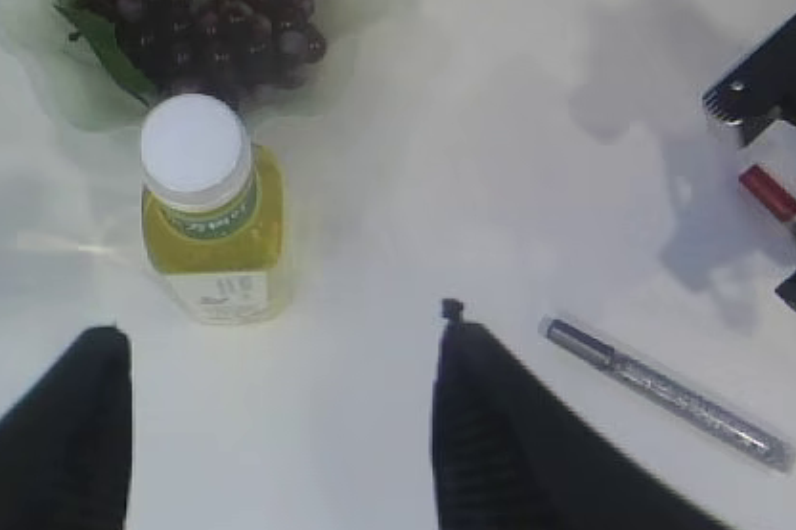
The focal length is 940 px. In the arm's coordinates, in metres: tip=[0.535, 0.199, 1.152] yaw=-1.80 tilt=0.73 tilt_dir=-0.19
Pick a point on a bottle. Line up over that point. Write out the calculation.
Bottle: at (213, 186)
Where the gripper would land: (297, 480)
Gap right in the picture ≈ -0.028 m
Gap up in the picture ≈ 0.091 m
Picture right, in the arm's axes = (cos(yaw), sin(yaw)) = (cos(-1.80), sin(-1.80)) = (-0.227, -0.974)
Picture up, in the arm's axes = (-sin(yaw), cos(yaw)) = (0.974, -0.227)
Move = gap right × picture right + gap up × picture up = -0.028 × (-0.227, -0.974) + 0.091 × (0.974, -0.227) = (0.095, 0.007) m
Target = tip + move = (0.535, 0.199) + (0.095, 0.007) = (0.630, 0.206) m
Distance to move = √(0.095² + 0.007²) = 0.095 m
Lined up before the move (within 0.02 m)? 0.095 ≥ 0.02, so no
